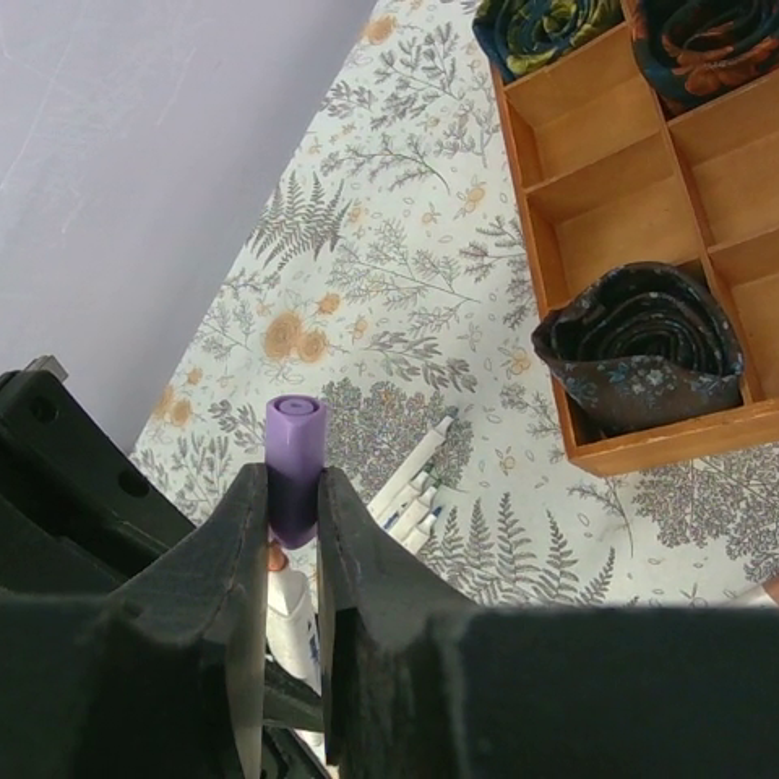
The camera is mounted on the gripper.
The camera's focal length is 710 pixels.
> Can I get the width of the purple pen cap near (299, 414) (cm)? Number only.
1.0
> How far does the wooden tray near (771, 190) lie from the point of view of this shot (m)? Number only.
0.379
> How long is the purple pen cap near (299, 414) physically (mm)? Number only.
32
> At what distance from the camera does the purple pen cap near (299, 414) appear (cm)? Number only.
13.8
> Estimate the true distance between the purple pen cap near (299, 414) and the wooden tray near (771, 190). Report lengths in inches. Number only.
14.6
